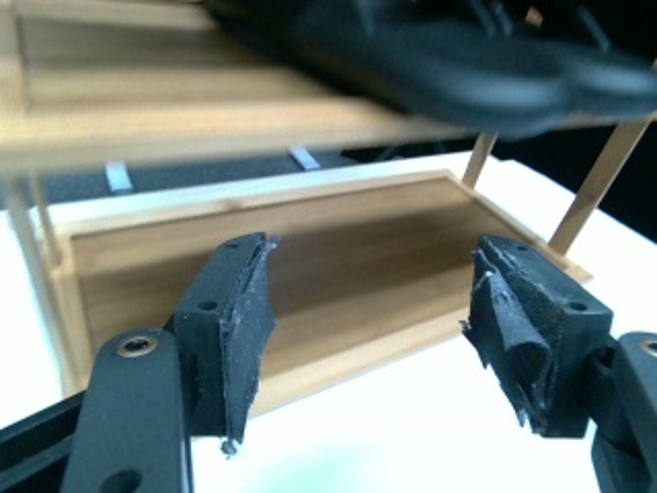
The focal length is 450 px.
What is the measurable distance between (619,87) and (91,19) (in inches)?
10.56

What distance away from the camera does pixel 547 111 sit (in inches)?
6.70

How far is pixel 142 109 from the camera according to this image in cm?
15.0

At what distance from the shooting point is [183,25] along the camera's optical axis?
26.4 cm

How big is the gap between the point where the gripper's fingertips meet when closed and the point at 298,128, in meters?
0.073

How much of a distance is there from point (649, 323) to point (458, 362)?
219mm

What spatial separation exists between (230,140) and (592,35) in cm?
24.4

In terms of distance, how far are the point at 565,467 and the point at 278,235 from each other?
28.5 centimetres

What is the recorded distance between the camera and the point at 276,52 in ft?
0.766

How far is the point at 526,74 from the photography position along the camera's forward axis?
17.1cm

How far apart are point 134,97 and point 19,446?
0.443ft

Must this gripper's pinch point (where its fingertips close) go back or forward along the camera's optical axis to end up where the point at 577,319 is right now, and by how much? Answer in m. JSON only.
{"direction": "back", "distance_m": 0.040}

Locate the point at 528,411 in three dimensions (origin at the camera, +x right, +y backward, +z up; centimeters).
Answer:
(3.7, -8.2, -3.1)

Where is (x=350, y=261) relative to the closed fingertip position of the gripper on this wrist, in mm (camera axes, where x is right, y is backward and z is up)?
(8, -290, -6)

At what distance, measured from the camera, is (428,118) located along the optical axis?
177 millimetres

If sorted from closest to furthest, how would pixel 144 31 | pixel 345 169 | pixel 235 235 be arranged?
pixel 144 31
pixel 235 235
pixel 345 169

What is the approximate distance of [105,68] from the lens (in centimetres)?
18.5

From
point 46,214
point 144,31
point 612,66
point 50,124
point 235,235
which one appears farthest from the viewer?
point 235,235

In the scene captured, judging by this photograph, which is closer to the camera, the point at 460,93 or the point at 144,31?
the point at 460,93

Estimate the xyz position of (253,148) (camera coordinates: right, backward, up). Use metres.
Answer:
(-0.026, -0.156, 0.034)

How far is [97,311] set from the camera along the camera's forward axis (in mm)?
314

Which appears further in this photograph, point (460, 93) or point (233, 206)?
point (233, 206)

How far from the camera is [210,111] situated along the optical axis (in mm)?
158

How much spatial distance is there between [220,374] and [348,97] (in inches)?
5.85

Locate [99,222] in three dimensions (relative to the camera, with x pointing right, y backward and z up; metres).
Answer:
(-0.198, -0.387, 0.020)

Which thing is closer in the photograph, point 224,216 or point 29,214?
point 29,214

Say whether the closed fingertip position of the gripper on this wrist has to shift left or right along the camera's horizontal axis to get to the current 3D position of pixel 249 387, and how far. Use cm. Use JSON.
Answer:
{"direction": "left", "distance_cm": 2.7}
